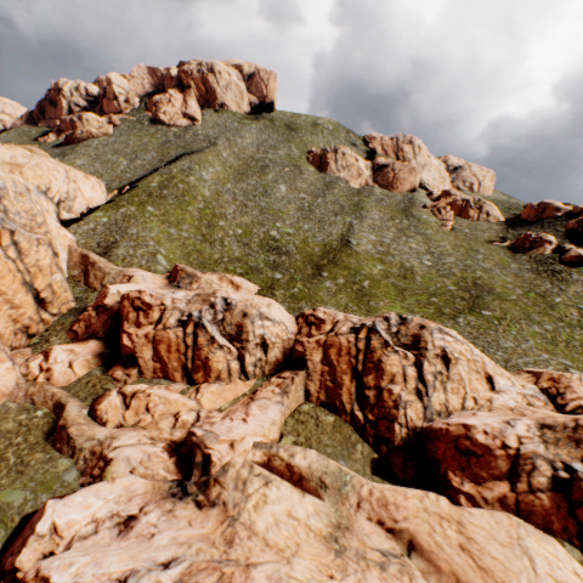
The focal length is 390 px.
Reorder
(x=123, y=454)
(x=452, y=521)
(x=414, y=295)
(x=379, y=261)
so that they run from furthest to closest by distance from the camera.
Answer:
(x=379, y=261) → (x=414, y=295) → (x=123, y=454) → (x=452, y=521)

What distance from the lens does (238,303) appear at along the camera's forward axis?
37.2 meters

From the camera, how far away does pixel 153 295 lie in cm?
3727

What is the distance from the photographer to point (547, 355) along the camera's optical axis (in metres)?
42.7

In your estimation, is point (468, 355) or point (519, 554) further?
point (468, 355)

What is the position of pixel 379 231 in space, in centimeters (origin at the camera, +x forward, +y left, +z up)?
(6939, -1495, 1003)

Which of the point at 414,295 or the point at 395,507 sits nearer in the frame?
the point at 395,507

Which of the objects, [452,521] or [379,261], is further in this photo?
[379,261]

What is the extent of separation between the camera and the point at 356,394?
3228 cm

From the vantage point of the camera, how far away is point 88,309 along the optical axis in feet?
134

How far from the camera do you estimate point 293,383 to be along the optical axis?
3361 centimetres

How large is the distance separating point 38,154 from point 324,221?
45594 mm

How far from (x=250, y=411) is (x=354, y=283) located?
2843 cm

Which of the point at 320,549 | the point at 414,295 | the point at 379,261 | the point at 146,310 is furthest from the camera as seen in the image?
the point at 379,261

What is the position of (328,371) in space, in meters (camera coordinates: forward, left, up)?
(34.45, -3.24, -7.19)

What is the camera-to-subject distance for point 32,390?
3127 centimetres

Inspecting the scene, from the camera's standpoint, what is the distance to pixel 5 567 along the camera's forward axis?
17628mm

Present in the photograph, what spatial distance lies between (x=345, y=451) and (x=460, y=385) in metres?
11.6

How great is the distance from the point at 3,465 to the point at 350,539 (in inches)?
939

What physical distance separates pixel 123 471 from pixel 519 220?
83105mm

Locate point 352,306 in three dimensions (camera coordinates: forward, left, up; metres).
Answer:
(49.28, -7.55, -2.08)

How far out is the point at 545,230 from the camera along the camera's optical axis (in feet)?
236

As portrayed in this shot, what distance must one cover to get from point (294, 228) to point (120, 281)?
104 feet
